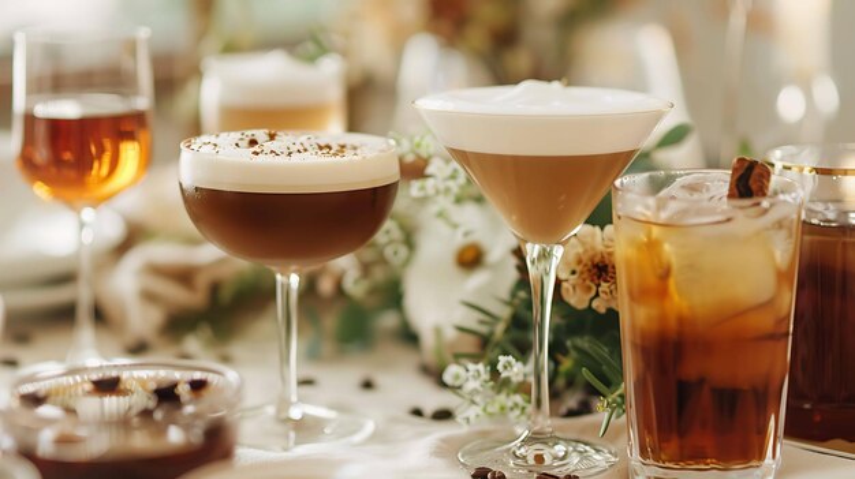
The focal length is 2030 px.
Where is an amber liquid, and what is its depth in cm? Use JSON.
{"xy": [704, 343], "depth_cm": 86.6}
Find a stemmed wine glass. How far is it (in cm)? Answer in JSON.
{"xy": [81, 131], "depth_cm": 110.0}
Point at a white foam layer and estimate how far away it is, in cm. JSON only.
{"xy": [542, 119], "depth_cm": 88.5}
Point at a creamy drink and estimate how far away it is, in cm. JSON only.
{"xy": [288, 236], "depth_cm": 97.9}
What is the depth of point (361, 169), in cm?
96.8
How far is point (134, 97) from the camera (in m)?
1.133
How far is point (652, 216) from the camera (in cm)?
86.0
